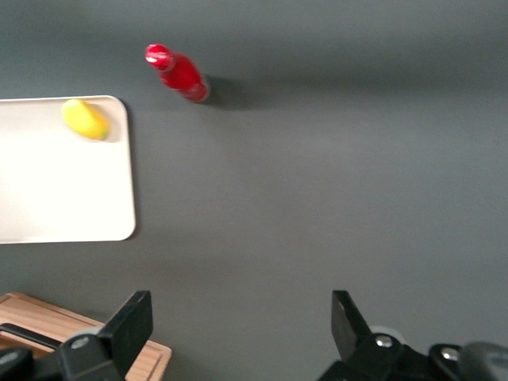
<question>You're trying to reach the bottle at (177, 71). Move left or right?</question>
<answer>left</answer>
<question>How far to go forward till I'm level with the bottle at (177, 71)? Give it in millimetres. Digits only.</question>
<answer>280</answer>
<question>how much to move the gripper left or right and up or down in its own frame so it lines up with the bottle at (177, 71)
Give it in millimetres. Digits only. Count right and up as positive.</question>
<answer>(-100, 180)</answer>
